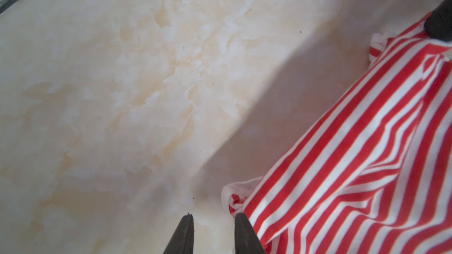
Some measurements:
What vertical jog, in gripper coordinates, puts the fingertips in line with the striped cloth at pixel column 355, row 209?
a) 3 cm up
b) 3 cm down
b) 3 cm down
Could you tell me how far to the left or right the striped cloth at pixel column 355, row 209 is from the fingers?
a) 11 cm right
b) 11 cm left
a) 11 cm right
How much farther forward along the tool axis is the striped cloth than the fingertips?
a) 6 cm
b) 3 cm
b) 3 cm
